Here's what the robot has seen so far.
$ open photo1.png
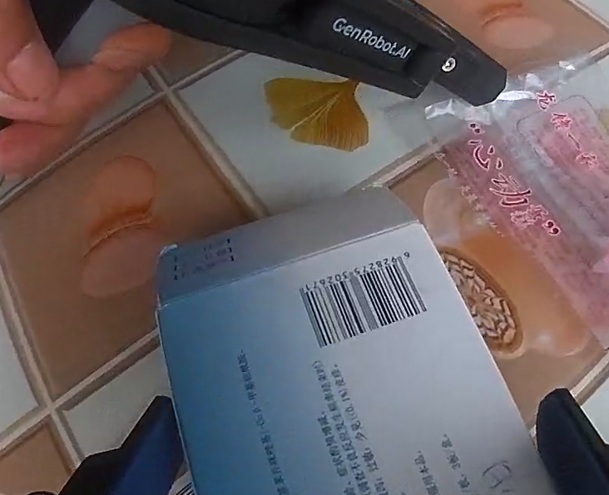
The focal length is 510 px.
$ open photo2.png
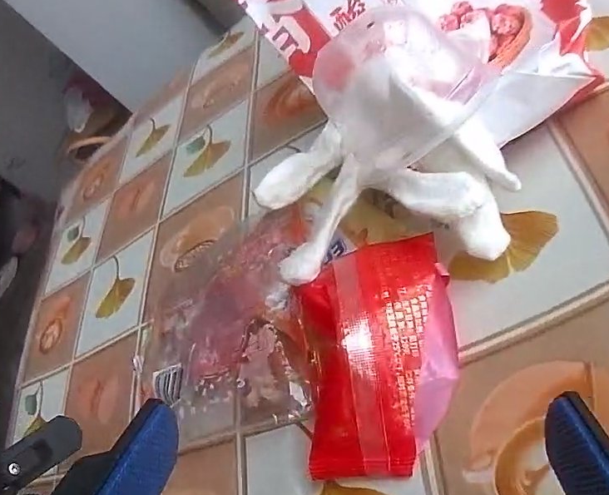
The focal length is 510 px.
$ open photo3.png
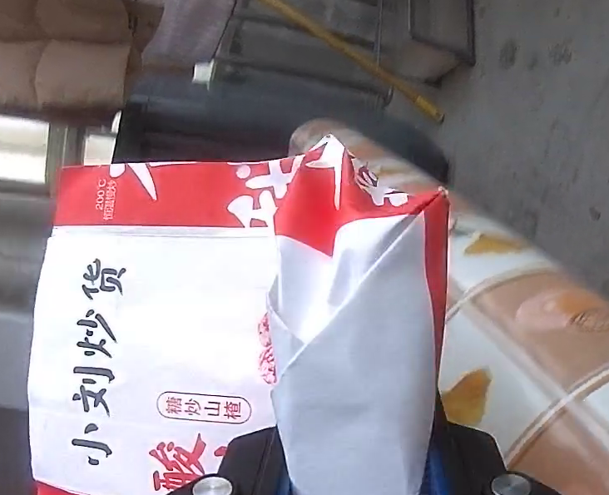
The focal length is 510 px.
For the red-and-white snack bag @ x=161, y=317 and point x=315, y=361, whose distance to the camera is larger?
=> The red-and-white snack bag @ x=161, y=317.
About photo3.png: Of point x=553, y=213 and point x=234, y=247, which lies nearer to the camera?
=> Point x=234, y=247.
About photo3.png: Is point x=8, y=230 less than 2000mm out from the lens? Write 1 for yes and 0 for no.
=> 1
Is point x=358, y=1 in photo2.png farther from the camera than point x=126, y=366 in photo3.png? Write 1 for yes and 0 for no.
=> 1
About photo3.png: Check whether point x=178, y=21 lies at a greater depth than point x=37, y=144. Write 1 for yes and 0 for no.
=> 0
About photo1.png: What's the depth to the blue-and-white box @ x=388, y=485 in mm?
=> 90mm.
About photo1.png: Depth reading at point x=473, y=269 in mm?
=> 160mm.
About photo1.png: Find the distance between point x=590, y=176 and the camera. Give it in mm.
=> 171mm.
